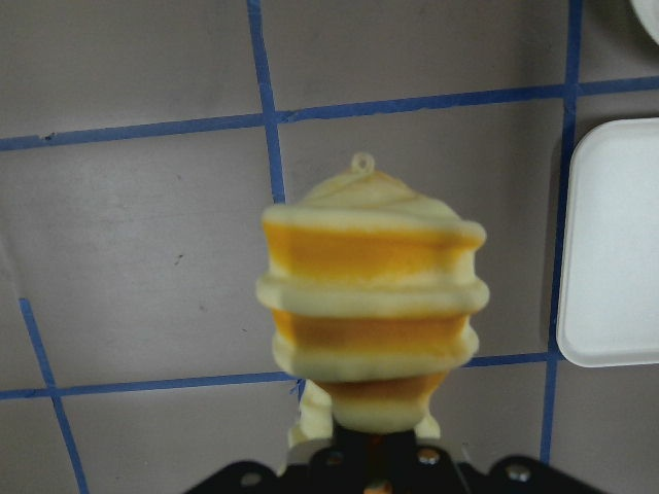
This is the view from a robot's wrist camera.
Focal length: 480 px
Out of point (499, 89) and point (90, 375), which is closer in? Use a full sentence.
Answer: Between point (499, 89) and point (90, 375), the one more in the foreground is point (499, 89).
For point (273, 278) and point (110, 474), which is farther from the camera? Use a full sentence.
Answer: Of point (273, 278) and point (110, 474), the one with the larger depth is point (110, 474).
Which is the more faraway one, point (285, 381) or point (134, 92)? Use a full sentence.
Answer: Out of point (285, 381) and point (134, 92), the one further from the camera is point (285, 381).
Say how far point (110, 474) is from point (285, 381). I need it in m. Use a full sentence.
Answer: Point (110, 474) and point (285, 381) are 0.223 m apart.
What's the spatial distance between point (273, 278) and point (281, 355) in m? Use a full sentence.
Answer: Point (273, 278) and point (281, 355) sit about 0.020 m from each other.
